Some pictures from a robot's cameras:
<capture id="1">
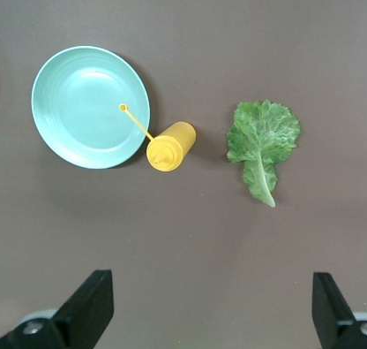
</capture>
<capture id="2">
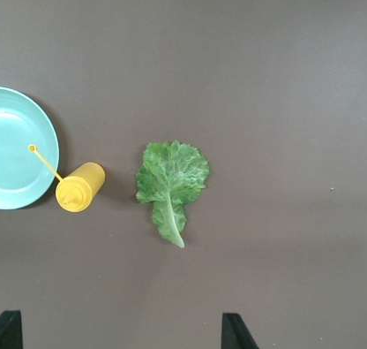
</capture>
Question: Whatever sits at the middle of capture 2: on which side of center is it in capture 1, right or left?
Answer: Right.

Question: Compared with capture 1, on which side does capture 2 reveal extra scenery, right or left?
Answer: Right.

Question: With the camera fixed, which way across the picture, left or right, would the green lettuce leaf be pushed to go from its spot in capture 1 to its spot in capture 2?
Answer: Left.

